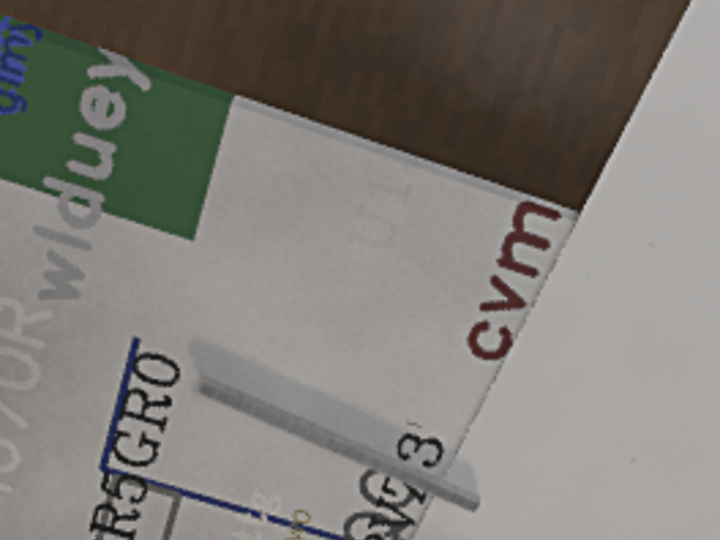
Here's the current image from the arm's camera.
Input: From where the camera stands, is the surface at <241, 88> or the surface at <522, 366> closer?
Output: the surface at <522, 366>
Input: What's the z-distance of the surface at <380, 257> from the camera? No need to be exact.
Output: The camera is 16 cm from the surface at <380, 257>.
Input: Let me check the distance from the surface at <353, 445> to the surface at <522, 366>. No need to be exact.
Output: Somewhere around 4 cm.
